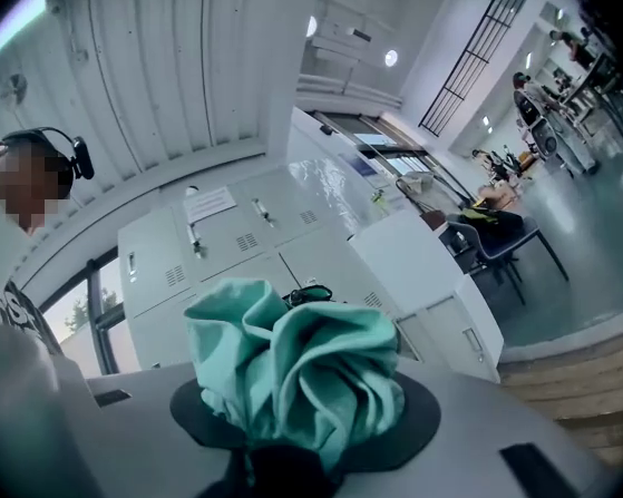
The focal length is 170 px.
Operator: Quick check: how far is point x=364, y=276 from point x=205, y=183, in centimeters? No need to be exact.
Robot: Roughly 149 cm.
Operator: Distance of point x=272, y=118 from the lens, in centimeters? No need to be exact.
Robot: Roughly 132 cm.
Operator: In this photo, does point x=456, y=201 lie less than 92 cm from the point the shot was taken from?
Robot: Nope.
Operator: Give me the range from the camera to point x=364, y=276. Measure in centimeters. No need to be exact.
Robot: Roughly 65 cm.
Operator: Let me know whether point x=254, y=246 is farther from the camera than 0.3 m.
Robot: Yep.
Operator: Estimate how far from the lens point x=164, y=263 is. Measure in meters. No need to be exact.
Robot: Roughly 0.51 m.
